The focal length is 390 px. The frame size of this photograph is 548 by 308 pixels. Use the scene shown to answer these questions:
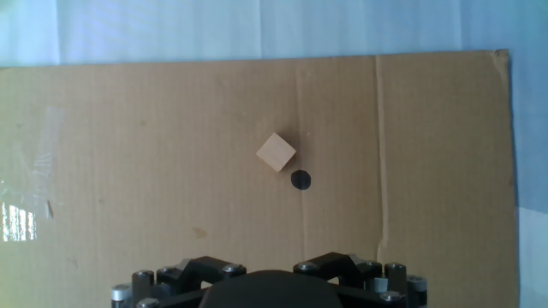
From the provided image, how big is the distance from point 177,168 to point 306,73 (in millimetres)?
169

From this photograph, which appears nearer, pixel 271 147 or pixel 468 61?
pixel 271 147

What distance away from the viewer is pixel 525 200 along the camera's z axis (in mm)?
419

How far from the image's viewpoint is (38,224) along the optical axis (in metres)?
0.403

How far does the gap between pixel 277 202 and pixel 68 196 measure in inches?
8.55

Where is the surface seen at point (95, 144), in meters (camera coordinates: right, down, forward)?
(-0.189, -0.007, 0.405)

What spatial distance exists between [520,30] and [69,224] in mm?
522

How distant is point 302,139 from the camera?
0.410 m

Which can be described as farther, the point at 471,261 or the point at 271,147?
the point at 471,261

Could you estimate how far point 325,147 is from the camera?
16.14 inches

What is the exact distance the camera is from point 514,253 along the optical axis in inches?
16.36

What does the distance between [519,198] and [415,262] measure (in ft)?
0.435

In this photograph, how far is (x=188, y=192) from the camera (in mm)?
407

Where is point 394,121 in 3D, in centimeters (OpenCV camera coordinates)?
(12.5, -3.0, 41.1)

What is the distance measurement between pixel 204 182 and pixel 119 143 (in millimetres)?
97

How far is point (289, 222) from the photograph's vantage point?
1.341 feet

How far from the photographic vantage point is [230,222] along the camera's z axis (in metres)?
0.407

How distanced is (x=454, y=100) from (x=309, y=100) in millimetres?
154

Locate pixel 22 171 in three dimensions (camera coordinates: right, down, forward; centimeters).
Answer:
(-26.3, 2.2, 40.2)

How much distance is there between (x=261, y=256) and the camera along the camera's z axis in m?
0.408
